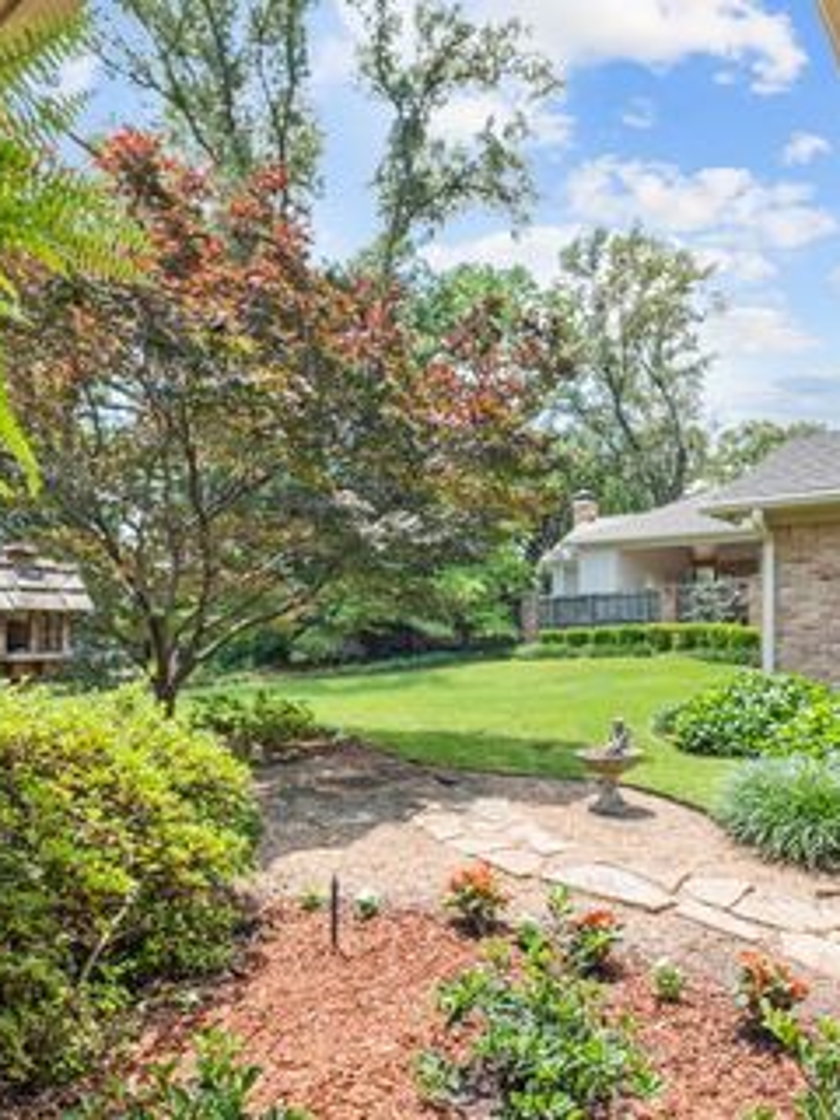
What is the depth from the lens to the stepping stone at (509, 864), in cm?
496.9
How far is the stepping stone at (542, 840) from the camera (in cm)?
540.2
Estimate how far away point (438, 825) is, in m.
5.79
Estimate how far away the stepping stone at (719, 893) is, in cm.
449.6
